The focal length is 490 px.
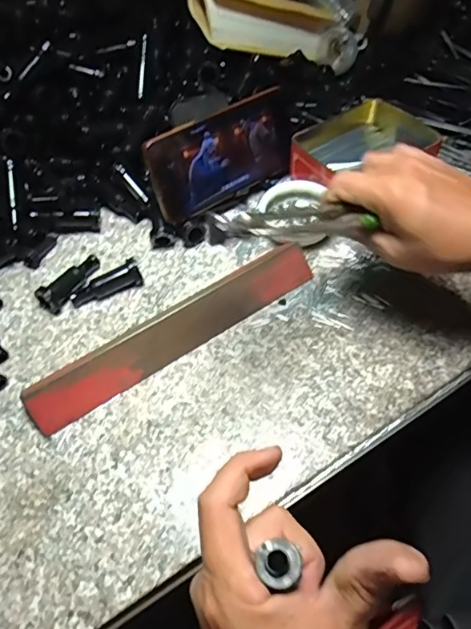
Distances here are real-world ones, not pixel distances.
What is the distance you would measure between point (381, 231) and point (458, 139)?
280 millimetres

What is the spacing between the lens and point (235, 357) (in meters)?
0.40

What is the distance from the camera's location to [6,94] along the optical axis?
1.550 ft

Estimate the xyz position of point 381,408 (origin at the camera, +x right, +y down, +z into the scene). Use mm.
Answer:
(109, 70, 367)

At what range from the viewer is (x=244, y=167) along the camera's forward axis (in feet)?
1.63

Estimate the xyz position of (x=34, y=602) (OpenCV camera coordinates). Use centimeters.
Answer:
(-12.5, 17.9, 29.8)

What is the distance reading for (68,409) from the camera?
1.222 feet

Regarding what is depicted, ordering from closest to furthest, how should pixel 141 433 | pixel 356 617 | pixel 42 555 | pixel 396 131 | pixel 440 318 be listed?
pixel 356 617, pixel 42 555, pixel 141 433, pixel 440 318, pixel 396 131

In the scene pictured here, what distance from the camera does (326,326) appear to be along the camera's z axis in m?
0.41

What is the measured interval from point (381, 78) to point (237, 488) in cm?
57.4

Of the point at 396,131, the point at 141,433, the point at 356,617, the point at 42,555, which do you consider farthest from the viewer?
the point at 396,131

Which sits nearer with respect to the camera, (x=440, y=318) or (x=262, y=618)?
(x=262, y=618)

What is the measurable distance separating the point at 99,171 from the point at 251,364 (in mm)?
262

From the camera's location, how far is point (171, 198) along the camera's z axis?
46.1 cm

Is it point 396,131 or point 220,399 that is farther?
point 396,131

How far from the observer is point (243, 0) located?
0.58 m

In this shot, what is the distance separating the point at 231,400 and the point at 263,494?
0.08 meters

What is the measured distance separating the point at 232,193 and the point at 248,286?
124 millimetres

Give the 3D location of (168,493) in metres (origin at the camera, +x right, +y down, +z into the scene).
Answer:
(-0.046, 0.124, 0.336)

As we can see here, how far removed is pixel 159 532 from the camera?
1.051ft

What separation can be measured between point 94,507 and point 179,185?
0.29 meters

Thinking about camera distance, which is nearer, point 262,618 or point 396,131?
point 262,618

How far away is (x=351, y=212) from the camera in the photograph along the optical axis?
1.155 ft
